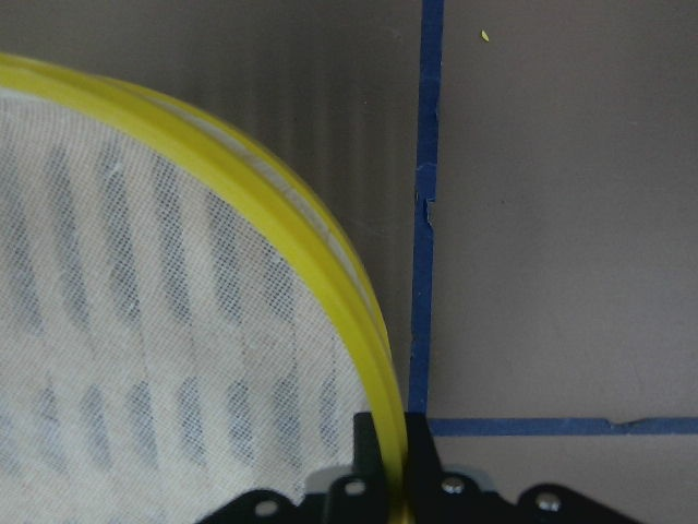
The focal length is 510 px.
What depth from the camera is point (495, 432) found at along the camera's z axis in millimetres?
271

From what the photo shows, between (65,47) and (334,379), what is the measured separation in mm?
200

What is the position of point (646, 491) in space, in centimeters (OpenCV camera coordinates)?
(16.4, 12.6, 27.9)

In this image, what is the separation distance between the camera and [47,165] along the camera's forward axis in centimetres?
18.0

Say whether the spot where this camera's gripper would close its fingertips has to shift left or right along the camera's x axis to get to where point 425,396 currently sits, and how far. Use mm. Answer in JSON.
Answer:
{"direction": "right", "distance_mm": 27}

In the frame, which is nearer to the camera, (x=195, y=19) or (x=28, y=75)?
(x=28, y=75)

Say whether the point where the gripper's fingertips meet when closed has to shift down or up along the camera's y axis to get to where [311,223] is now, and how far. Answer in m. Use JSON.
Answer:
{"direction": "up", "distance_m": 0.069}

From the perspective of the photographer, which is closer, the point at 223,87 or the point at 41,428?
the point at 41,428

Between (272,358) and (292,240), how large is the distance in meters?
0.077

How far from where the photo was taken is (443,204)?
0.828 feet

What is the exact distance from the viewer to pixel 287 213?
13.0 cm

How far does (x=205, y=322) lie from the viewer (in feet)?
0.642

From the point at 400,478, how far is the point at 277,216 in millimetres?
78

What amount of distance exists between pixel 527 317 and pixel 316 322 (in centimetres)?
13.4

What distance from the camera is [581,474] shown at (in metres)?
0.277

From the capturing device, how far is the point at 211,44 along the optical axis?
238 millimetres

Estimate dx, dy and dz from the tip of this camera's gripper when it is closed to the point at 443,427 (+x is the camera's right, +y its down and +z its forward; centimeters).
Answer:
(3.7, 2.9, 10.9)

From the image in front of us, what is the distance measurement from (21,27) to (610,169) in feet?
0.955

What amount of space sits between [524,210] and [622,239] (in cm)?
5.4

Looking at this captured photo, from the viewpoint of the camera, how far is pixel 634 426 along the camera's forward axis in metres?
0.273

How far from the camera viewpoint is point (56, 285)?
0.200m

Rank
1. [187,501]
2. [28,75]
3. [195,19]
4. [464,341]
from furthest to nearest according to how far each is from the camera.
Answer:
[464,341] → [195,19] → [187,501] → [28,75]

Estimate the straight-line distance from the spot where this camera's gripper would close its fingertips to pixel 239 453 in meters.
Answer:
0.075

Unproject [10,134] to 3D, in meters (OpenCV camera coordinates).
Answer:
(-0.118, -0.045, 0.175)

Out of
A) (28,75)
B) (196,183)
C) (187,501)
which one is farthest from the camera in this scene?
(187,501)

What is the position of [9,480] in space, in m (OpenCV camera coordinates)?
(-0.148, 0.094, 0.217)
